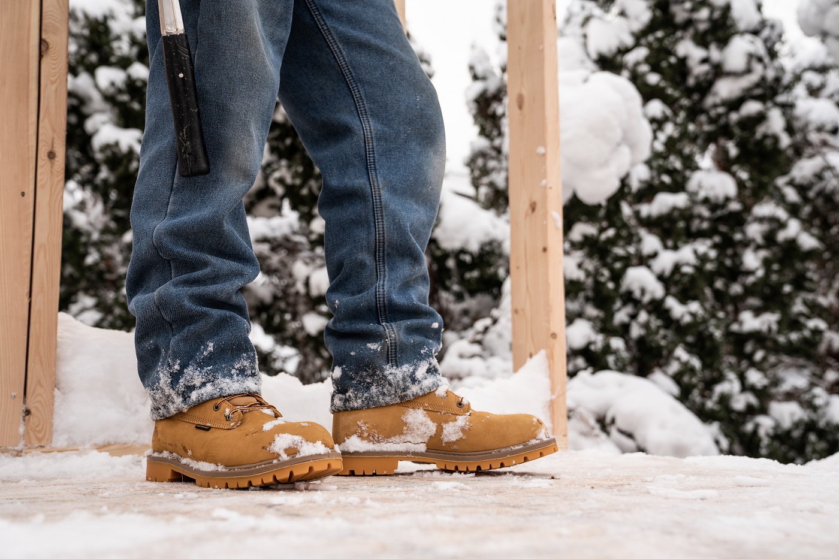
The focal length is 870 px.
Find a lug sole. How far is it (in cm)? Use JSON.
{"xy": [446, 459], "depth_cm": 119.4}
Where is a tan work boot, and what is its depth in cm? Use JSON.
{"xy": [436, 435], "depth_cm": 119.2}
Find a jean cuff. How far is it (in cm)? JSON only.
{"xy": [383, 385], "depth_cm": 119.1}
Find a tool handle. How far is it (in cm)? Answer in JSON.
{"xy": [184, 106], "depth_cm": 107.3}
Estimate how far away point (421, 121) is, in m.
1.265
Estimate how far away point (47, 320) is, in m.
1.487
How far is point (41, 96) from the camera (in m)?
1.512
